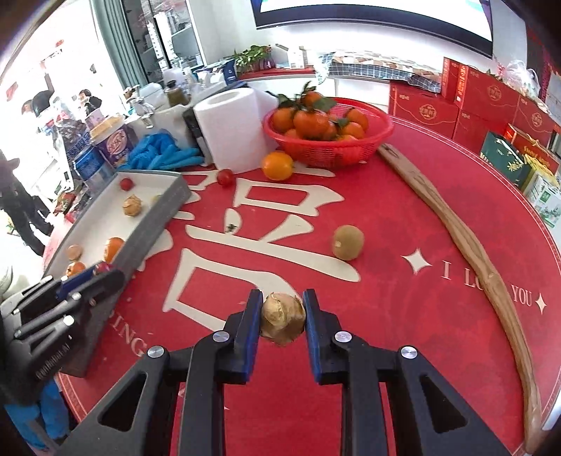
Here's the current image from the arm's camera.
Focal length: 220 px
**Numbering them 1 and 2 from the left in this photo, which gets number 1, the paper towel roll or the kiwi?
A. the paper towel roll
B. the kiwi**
A. the paper towel roll

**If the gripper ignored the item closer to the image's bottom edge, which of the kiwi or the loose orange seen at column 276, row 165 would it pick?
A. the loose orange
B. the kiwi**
A. the loose orange

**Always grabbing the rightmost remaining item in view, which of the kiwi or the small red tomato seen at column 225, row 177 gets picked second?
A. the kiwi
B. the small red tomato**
B. the small red tomato

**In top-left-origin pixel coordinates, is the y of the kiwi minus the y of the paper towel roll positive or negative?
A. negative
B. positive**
B. positive

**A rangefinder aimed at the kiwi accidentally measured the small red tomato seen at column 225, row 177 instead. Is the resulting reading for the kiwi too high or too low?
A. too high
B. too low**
A. too high

